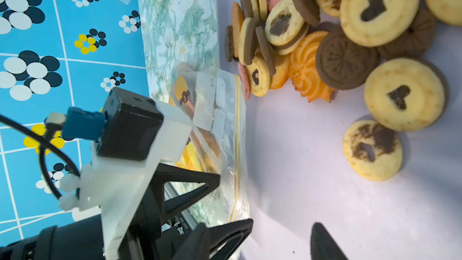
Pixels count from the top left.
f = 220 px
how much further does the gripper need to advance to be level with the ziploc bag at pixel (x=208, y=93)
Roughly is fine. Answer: 18 cm
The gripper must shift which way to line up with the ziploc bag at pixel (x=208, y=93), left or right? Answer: left
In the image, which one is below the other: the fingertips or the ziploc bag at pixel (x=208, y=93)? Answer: the fingertips
